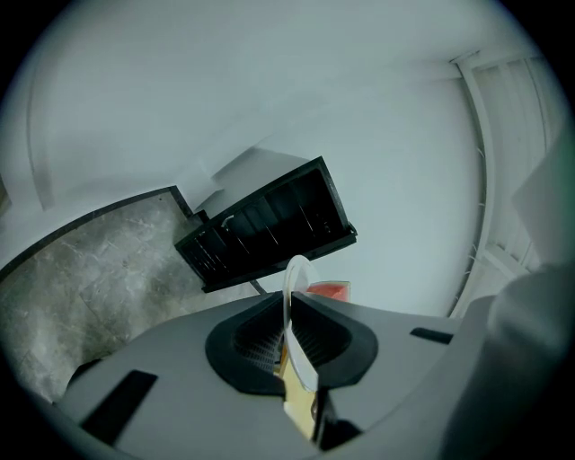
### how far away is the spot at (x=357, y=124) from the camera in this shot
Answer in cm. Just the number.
66.8

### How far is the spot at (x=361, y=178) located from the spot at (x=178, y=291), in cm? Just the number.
140.1

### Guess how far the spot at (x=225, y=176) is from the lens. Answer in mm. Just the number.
910

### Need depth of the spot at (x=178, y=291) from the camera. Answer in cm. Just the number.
68.1

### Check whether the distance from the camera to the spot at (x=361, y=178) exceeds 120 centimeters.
no

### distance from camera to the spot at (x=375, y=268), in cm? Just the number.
108.5

